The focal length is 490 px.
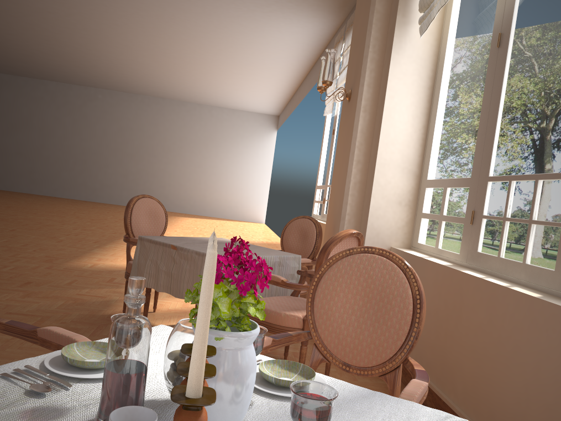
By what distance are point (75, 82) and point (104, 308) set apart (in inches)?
590

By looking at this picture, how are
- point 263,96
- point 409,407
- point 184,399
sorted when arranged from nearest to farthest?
1. point 184,399
2. point 409,407
3. point 263,96

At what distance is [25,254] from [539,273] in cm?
544

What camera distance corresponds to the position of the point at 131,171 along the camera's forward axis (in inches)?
692

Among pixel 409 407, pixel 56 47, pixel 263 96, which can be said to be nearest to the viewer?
pixel 409 407

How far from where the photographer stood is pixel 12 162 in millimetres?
17142

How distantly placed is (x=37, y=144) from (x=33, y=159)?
54cm

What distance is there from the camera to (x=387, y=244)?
11.8 ft

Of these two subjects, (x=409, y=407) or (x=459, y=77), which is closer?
(x=409, y=407)

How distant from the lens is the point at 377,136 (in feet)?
11.9

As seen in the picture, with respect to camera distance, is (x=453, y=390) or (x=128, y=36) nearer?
(x=453, y=390)

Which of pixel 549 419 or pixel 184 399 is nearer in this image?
pixel 184 399

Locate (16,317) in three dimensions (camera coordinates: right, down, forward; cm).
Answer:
(-180, 73, 334)

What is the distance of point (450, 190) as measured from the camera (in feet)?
10.3

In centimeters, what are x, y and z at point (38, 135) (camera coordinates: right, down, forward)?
(-846, -261, 1720)

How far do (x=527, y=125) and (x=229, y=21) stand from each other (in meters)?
7.27

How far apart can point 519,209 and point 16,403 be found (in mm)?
2259

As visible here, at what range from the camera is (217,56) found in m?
11.1

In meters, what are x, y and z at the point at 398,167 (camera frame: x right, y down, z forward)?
(0.87, -0.32, 3.59)

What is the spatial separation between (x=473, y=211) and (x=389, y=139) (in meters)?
1.01

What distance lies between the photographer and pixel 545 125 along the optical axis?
2.25 metres

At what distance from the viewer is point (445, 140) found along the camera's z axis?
3293 mm

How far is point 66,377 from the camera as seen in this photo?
2.89ft
